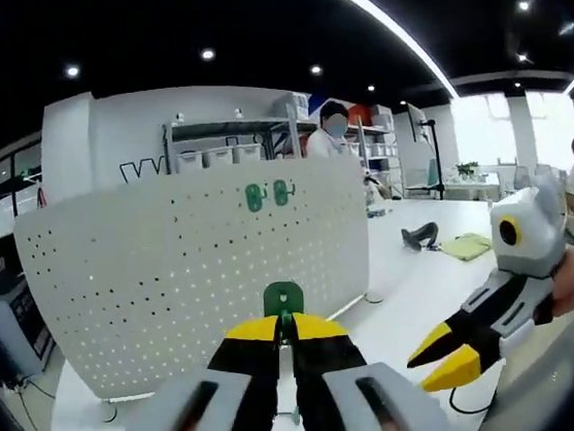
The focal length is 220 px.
(1) What's the depth to point (390, 40), in centimetres?
Solution: 218.4
(2) Kindly provide the distance between point (162, 205) and point (138, 227). Give it in centimetres.
Solution: 4.7
(3) Can you tell how far point (428, 315) is from the camera, in centimetres?
Solution: 39.2
(4) How long would a straight line from point (164, 253) to point (243, 336) be, in centimetres?
Solution: 24.6
(5) I want to know how far point (390, 40) is from point (398, 295). Give it in centimetres.
Solution: 350.2
(6) So which is further, point (243, 336) or point (162, 205)?
Solution: point (162, 205)
